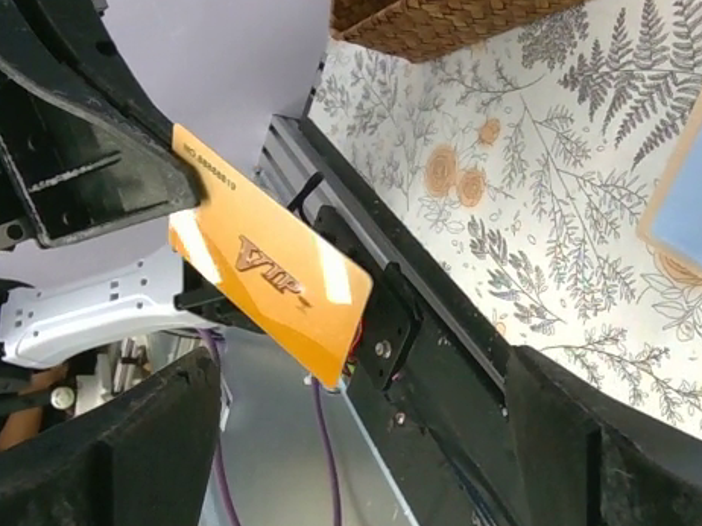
tool tip to the brown woven basket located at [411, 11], distance please
A. 134.4 cm
B. 32.4 cm
C. 66.0 cm
D. 15.9 cm
-> B
After a 2.1 cm push forward along its pointing axis, is the end effector still shy of the orange credit card?
A. No
B. Yes
-> B
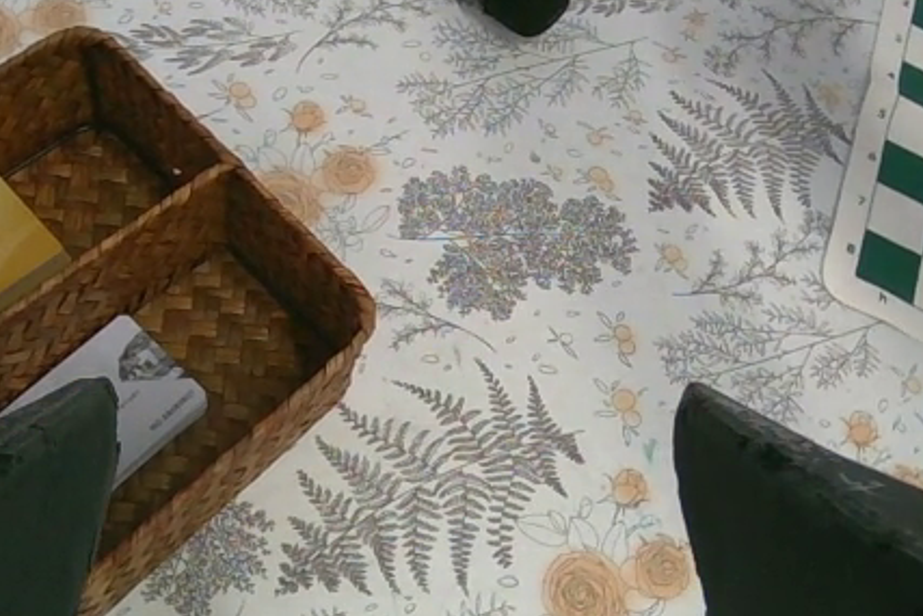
tool tip to the brown woven partitioned basket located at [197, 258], distance please
A. 59.5 cm
B. 30.5 cm
-> B
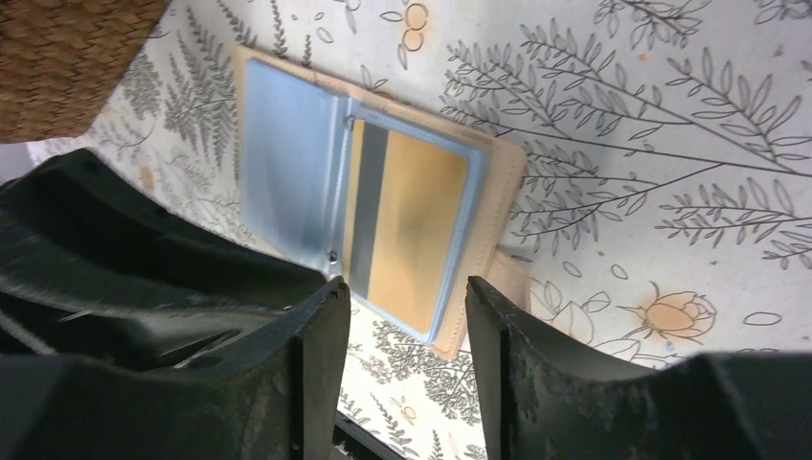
tool tip to the brown woven basket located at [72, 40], distance please
A. 5.1 cm
B. 24.3 cm
C. 8.5 cm
D. 14.4 cm
-> B
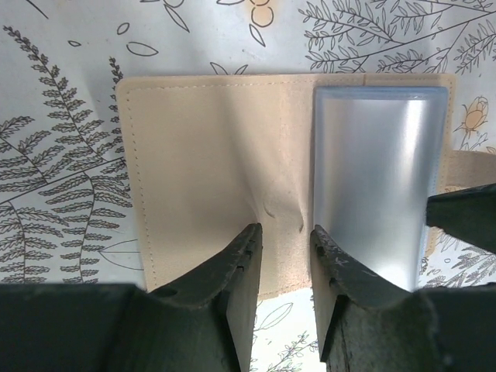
tool tip to the tan card holder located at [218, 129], distance please
A. 3.4 cm
B. 2.2 cm
C. 5.3 cm
-> C
